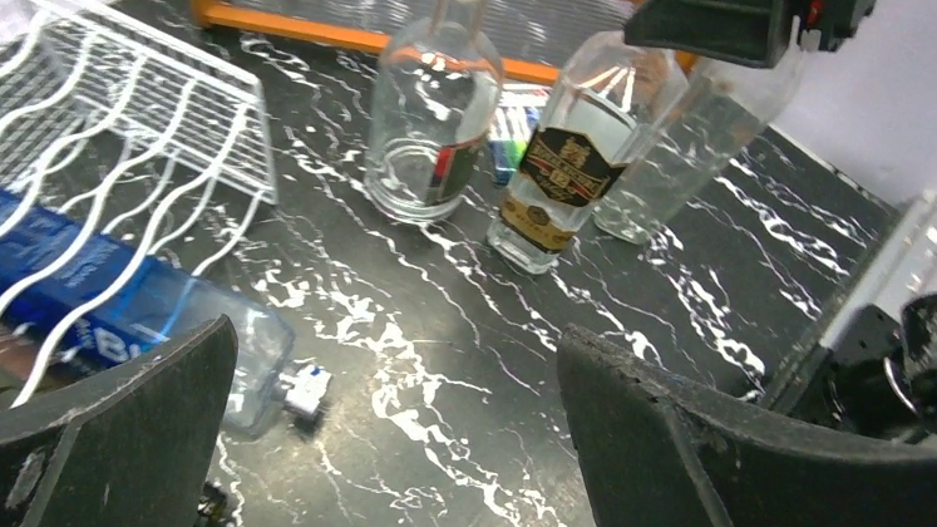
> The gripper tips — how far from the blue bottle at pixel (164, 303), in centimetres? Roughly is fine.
25
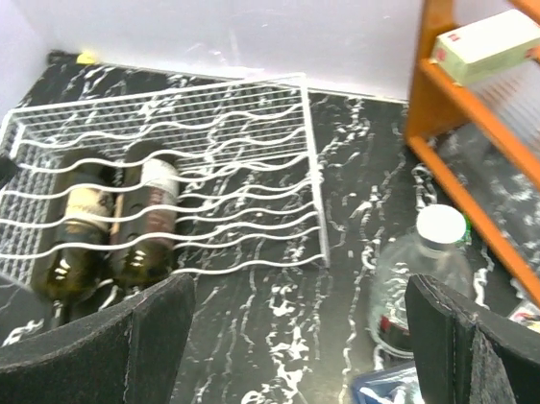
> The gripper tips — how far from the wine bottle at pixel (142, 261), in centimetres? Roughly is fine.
40
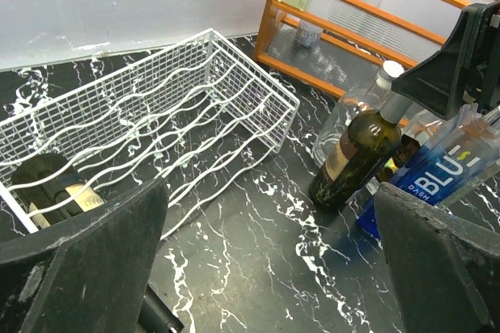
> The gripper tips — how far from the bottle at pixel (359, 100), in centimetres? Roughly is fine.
43
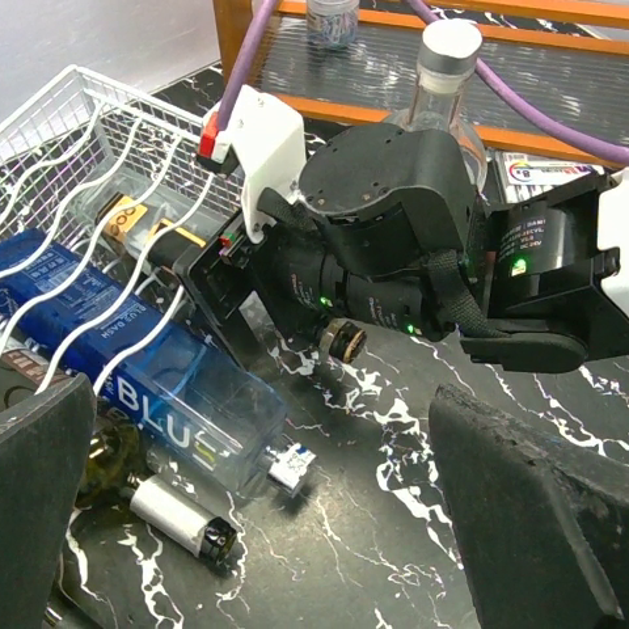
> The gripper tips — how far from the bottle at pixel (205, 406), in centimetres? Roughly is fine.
26
